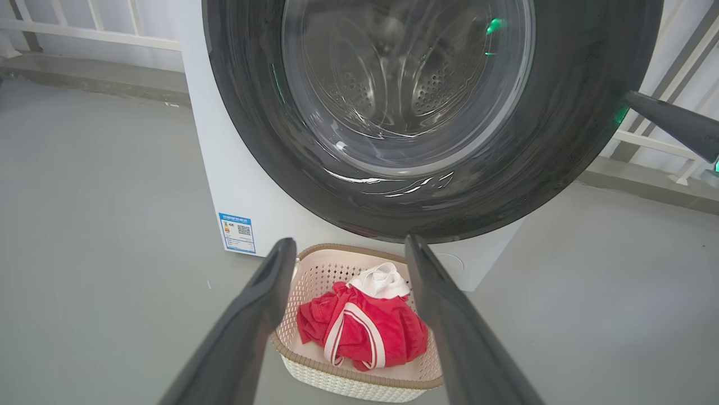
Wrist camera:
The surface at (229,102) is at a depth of 0.383m.
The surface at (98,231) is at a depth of 0.650m.
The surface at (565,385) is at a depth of 0.547m.
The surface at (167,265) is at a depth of 0.611m.
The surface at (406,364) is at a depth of 0.477m.
